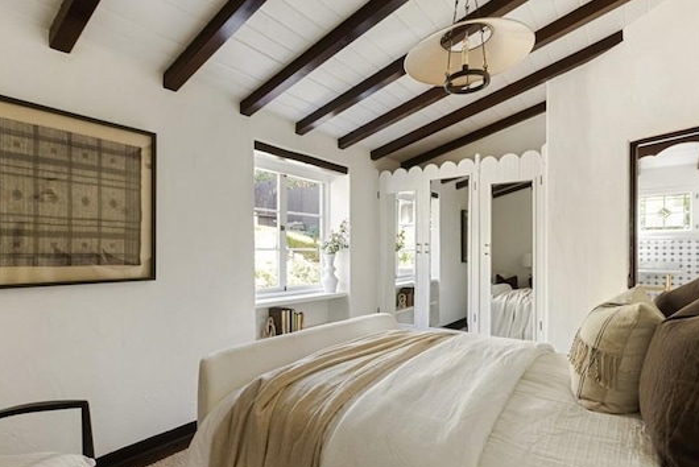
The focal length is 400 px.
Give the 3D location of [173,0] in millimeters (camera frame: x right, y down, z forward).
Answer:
(-872, -1145, 1977)

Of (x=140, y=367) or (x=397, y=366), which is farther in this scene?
(x=140, y=367)

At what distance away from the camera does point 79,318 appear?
6.55 ft

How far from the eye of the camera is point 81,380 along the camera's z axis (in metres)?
1.98

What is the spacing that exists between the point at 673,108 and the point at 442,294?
241cm

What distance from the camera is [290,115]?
336 cm

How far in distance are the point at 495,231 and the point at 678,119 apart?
1570 millimetres

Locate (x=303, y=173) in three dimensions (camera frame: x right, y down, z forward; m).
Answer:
(-0.44, -0.57, 3.82)

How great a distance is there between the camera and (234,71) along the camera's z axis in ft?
8.68

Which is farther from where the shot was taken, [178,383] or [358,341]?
[178,383]

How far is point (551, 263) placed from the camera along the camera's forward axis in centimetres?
346

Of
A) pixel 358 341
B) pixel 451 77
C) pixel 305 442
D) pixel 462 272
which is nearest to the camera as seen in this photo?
pixel 305 442

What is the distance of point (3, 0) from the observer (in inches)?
69.2

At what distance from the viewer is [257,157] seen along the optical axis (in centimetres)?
333

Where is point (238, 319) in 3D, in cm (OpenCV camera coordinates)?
(-83, 64, 288)

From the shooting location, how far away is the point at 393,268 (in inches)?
175

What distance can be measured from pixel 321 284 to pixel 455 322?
1.50 metres

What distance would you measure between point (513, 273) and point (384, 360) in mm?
2600

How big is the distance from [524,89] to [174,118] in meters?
2.77

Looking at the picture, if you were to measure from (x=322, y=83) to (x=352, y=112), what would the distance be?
0.61m

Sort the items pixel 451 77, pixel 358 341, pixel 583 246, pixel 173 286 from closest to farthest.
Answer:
pixel 451 77
pixel 358 341
pixel 173 286
pixel 583 246

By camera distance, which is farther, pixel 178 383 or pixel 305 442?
pixel 178 383

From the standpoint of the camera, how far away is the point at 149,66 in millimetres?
2374
